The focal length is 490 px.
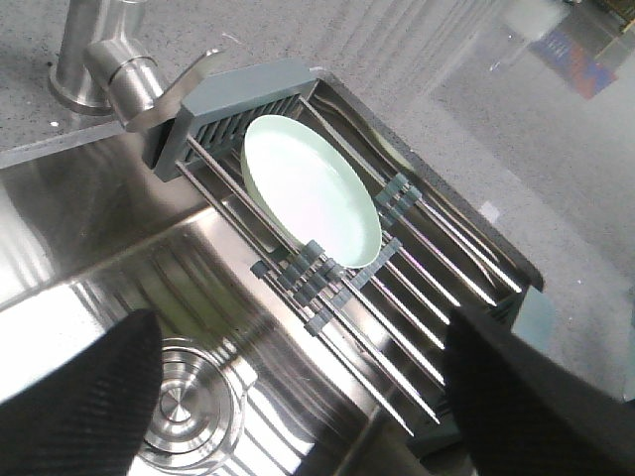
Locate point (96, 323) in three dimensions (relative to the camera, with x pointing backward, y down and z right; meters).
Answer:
(-0.487, 0.102, -0.207)

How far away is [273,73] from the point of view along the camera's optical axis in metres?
0.518

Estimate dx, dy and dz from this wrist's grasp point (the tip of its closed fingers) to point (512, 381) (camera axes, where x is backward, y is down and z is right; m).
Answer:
(0.034, -0.002, 0.036)

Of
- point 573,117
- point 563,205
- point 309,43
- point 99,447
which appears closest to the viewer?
point 99,447

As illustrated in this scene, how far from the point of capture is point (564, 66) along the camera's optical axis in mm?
1192

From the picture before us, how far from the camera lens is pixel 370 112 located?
584 millimetres

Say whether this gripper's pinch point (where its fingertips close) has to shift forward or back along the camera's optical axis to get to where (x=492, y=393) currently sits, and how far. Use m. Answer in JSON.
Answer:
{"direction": "back", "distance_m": 0.026}

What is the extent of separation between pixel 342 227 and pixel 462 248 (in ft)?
0.453

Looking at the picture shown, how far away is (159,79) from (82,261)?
0.749 ft

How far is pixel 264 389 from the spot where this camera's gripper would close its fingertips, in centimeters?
44.9

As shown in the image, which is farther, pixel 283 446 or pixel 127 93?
pixel 283 446

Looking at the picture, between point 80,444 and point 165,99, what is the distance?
269 mm

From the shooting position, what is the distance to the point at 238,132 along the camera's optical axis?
0.503 m

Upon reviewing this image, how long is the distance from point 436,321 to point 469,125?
304 mm

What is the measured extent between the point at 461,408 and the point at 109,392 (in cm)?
7.3

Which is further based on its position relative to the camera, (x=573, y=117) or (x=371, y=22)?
(x=573, y=117)

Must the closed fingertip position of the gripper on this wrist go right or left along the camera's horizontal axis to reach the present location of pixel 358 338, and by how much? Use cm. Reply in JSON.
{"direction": "right", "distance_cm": 4.3}

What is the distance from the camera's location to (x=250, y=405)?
52.8cm

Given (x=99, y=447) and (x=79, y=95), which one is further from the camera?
(x=79, y=95)

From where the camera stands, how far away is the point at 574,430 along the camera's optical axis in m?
0.069

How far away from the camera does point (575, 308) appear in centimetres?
52.8

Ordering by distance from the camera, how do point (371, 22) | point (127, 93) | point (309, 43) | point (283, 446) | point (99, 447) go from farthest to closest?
point (371, 22) > point (309, 43) > point (283, 446) > point (127, 93) > point (99, 447)

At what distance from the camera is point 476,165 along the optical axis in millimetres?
630

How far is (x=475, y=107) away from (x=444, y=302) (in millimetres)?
341

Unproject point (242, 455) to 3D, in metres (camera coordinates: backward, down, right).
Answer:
(-0.488, 0.233, -0.063)

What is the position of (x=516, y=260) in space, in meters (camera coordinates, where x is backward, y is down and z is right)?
(-0.549, 0.045, 0.233)

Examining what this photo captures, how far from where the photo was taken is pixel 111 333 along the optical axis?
3.95 inches
